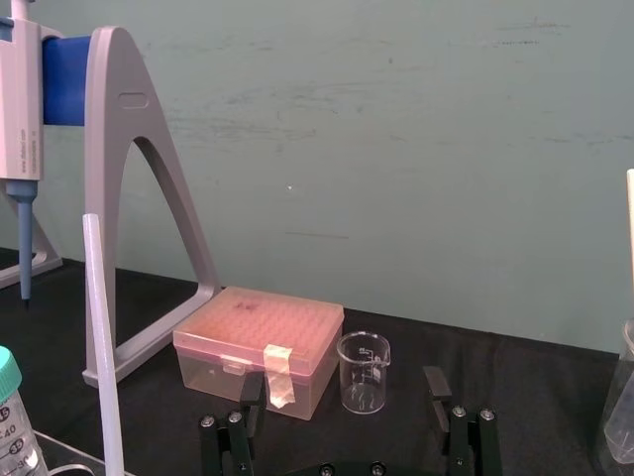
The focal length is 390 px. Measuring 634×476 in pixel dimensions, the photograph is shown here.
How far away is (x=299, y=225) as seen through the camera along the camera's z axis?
0.73 meters

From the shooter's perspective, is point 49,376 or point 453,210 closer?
point 49,376

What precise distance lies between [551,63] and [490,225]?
238 mm

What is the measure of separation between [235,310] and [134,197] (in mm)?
619

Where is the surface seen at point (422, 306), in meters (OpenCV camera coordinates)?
(0.185, 0.114, 0.711)

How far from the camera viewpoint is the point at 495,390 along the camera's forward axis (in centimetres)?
30.8

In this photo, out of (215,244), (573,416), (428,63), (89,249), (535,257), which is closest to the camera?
(89,249)

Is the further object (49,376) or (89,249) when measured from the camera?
(49,376)

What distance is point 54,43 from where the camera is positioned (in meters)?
0.31

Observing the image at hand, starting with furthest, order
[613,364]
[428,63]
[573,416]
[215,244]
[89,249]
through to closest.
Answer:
1. [215,244]
2. [428,63]
3. [613,364]
4. [573,416]
5. [89,249]

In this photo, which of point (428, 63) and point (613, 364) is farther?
point (428, 63)

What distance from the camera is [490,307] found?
2.192 feet

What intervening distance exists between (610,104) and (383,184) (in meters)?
0.32

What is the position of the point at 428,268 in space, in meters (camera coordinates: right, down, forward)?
(0.187, 0.042, 0.679)

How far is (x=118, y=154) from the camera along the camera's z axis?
0.30 m

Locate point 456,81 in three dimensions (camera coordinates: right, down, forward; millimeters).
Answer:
(196, -236, 563)

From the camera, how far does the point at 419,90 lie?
1.912ft

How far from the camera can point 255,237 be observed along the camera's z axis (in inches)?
30.59

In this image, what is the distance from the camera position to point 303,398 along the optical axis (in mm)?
278

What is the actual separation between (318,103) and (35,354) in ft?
1.67

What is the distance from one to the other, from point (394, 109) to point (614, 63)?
284 millimetres

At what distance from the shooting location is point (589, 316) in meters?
0.62

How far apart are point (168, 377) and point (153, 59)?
2.026 ft
